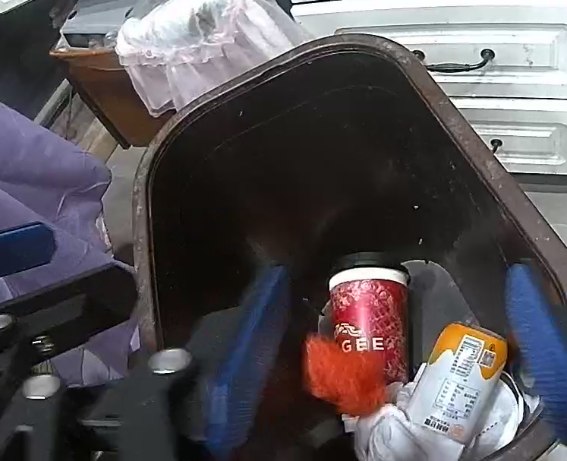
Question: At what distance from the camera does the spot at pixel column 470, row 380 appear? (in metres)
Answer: 0.33 m, roughly.

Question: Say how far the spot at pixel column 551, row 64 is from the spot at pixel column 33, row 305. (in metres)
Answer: About 0.59 m.

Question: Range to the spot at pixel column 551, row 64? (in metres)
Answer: It's about 0.49 m away.

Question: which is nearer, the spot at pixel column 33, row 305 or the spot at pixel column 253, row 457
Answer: Closer: the spot at pixel column 33, row 305

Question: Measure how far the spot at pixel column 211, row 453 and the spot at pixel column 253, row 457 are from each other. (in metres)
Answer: Looks like 0.22 m.

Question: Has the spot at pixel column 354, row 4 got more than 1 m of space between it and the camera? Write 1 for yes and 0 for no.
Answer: 0

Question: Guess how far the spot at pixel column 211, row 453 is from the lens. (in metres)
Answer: The spot at pixel column 211, row 453 sits about 0.07 m away.

